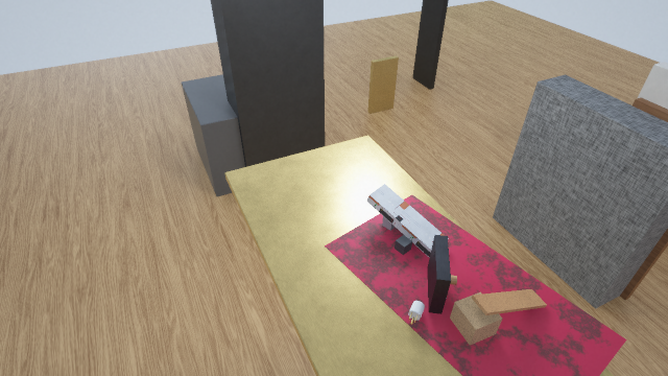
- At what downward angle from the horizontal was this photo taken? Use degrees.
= 39
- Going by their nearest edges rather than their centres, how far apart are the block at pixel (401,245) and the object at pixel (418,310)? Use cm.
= 16
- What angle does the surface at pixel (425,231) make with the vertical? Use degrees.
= 74
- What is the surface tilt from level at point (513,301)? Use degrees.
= 21
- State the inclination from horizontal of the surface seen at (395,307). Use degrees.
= 3
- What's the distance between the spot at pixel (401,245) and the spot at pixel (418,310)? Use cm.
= 19
